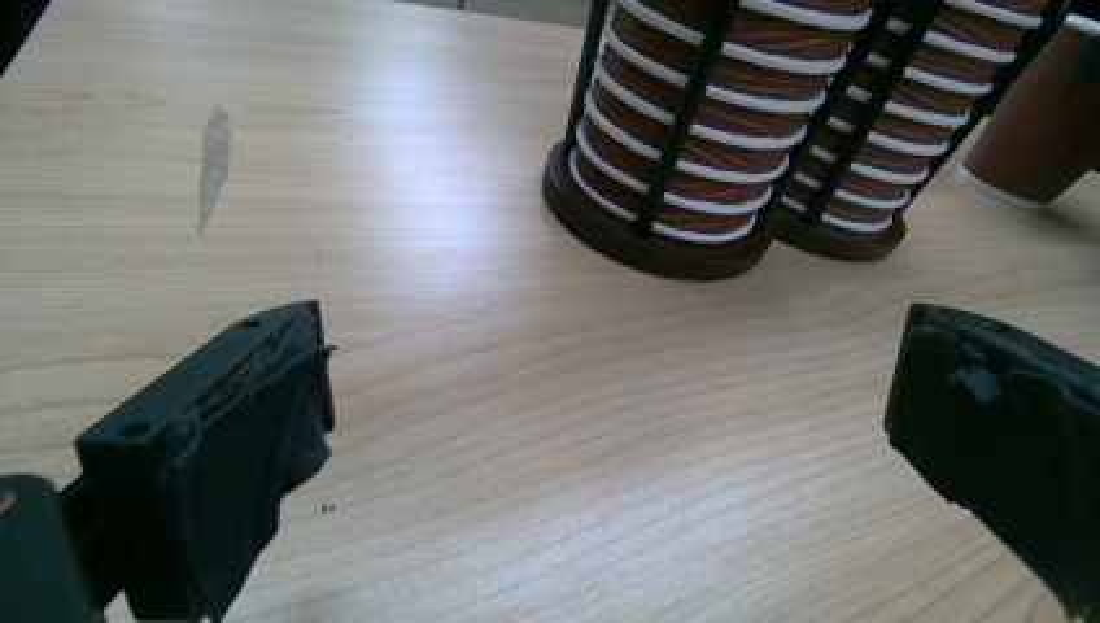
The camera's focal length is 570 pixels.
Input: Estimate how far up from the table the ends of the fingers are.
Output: 5.5 centimetres
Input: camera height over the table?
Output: 12.6 centimetres
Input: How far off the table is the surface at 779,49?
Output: 9.0 centimetres
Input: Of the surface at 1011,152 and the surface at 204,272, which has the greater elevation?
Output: The surface at 1011,152
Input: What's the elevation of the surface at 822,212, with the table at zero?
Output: 2.0 centimetres
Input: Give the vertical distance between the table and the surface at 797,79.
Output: 8.2 centimetres
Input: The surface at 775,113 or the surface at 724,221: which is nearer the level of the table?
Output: The surface at 724,221
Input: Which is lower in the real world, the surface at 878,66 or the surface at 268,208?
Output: The surface at 268,208
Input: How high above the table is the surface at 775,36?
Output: 9.3 centimetres
